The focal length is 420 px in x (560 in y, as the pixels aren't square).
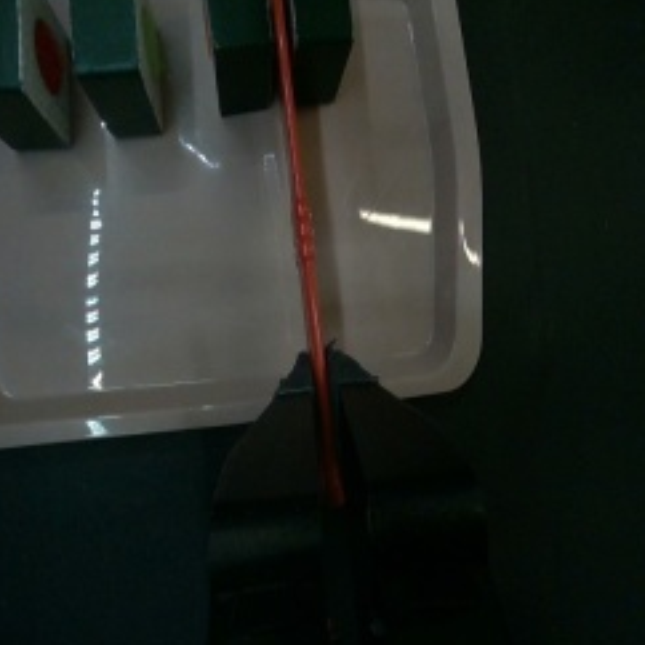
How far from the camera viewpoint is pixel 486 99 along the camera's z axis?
0.566ft

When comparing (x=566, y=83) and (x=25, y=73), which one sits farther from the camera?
(x=566, y=83)

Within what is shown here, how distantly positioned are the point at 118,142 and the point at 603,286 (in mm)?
201

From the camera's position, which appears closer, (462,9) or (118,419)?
(118,419)

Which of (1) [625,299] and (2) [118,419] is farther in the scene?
(1) [625,299]

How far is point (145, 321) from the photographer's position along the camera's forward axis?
149 mm

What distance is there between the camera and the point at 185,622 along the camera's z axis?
150 mm

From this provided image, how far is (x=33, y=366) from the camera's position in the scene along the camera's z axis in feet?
0.468

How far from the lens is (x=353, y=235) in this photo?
16.2 centimetres

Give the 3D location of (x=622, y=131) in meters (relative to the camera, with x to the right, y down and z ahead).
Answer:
(0.132, -0.063, 0.183)

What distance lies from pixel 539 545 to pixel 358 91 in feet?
0.518

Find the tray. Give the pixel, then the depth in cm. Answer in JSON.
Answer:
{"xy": [377, 302], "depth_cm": 16.3}

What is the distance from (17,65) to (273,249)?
8.7 cm

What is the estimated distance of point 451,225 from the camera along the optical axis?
6.36 inches

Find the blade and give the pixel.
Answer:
(305, 243)

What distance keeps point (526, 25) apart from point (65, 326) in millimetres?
203

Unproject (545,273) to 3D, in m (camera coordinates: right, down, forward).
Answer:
(0.094, -0.016, 0.176)

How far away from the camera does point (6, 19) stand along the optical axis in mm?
119

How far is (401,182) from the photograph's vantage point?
0.165 m
